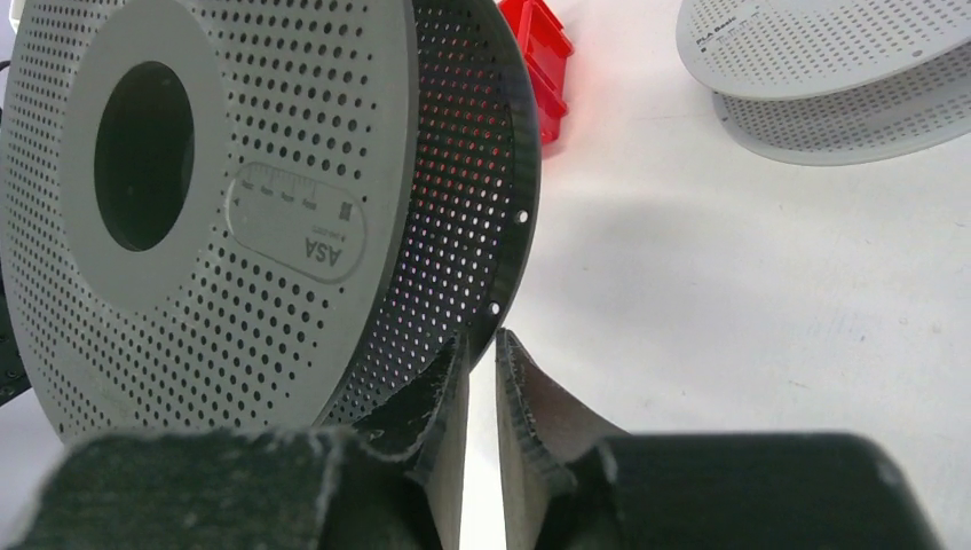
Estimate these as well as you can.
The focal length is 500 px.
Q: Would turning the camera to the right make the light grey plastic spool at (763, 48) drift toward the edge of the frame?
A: no
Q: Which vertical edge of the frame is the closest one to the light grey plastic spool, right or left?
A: right
